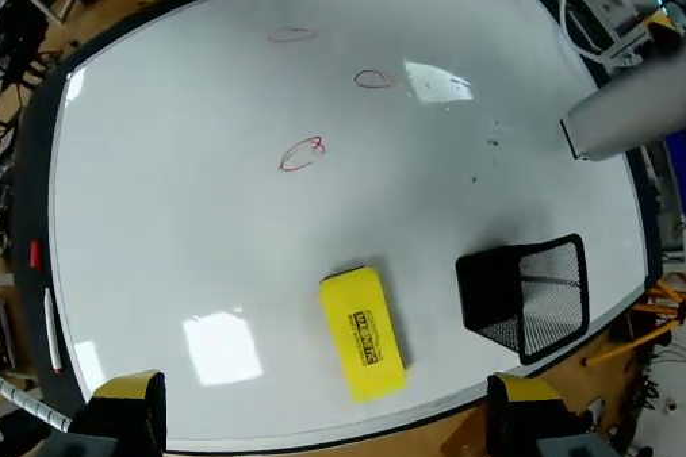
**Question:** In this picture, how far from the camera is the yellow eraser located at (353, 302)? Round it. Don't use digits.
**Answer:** twenty-two centimetres

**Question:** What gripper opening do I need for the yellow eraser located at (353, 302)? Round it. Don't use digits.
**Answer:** five centimetres

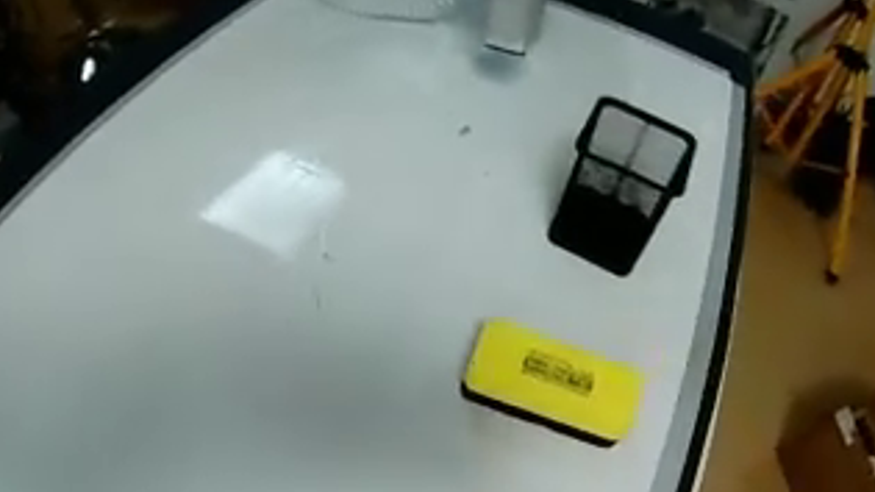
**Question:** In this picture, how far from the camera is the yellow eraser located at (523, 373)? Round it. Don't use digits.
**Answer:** thirty-five centimetres

